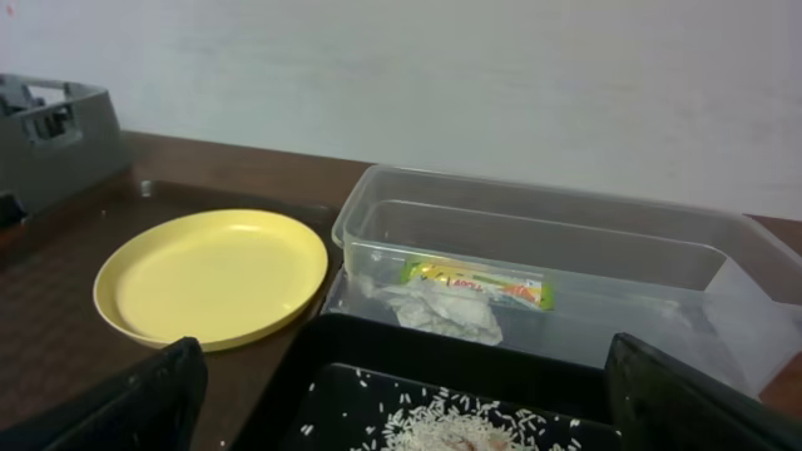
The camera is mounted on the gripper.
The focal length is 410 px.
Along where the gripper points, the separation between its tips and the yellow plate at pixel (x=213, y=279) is 23.4 cm.
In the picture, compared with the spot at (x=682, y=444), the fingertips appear higher.
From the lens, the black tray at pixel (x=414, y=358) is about 28.2 cm away.
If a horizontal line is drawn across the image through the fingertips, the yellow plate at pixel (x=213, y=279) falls above it.
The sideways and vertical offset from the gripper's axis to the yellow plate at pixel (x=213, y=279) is 16.5 cm left and 12.4 cm down.
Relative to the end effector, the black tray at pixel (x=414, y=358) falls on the right.
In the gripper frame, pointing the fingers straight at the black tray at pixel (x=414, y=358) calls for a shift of 1.1 cm right and 13.1 cm down.
